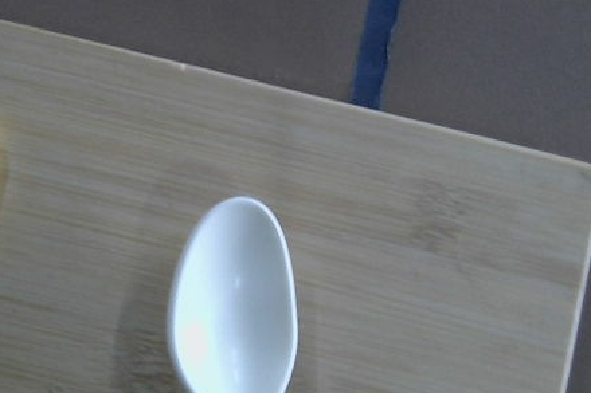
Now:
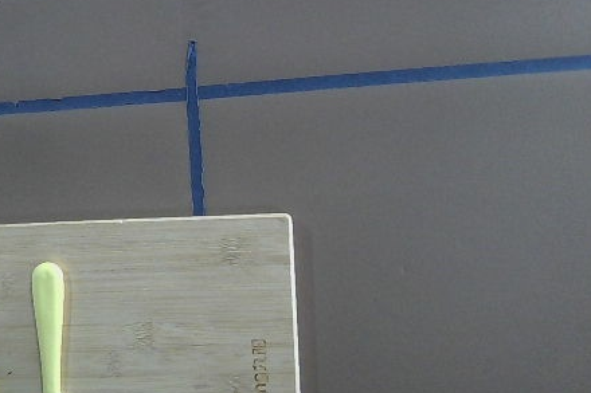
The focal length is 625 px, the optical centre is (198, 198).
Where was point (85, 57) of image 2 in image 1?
out of view
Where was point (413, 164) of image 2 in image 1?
out of view
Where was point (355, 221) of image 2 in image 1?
out of view
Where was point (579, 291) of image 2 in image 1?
out of view
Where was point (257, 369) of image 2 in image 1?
out of view
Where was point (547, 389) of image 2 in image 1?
out of view
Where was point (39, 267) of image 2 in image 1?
out of view
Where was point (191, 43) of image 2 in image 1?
out of view
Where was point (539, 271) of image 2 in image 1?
out of view
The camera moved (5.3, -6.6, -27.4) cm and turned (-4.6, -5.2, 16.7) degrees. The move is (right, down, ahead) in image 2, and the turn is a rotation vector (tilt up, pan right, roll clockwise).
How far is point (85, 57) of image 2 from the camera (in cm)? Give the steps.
In image 1: out of view, so can't triangulate
Depth ≈ 46.5 cm
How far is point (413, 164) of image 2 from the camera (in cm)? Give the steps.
In image 1: out of view, so can't triangulate
Depth ≈ 43.6 cm
